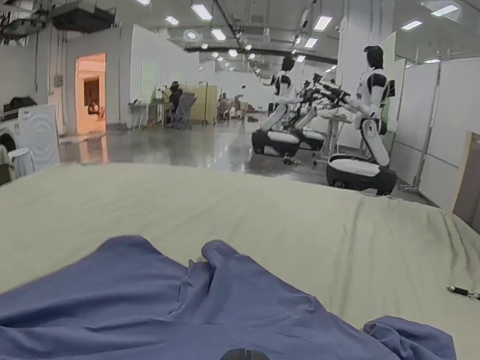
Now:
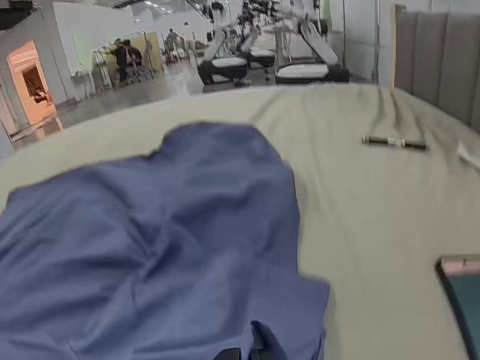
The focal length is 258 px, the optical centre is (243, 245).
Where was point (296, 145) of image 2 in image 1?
[398, 286]
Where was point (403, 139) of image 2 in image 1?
[477, 290]
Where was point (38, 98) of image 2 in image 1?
[91, 110]
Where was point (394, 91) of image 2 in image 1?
[456, 220]
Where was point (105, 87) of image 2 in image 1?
[157, 123]
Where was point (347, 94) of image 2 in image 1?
[419, 219]
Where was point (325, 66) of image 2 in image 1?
[377, 167]
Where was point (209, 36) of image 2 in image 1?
[271, 107]
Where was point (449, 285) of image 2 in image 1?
out of view
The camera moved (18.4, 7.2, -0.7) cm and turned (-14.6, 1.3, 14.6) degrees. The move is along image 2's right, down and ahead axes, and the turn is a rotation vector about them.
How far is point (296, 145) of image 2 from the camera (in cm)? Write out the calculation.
Match in image 1: (398, 286)
Lens distortion: too large to triangulate
Estimated depth ≈ 43.5 cm
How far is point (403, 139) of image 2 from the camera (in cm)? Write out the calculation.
Match in image 1: (477, 290)
Lens distortion: too large to triangulate
Estimated depth ≈ 42.8 cm
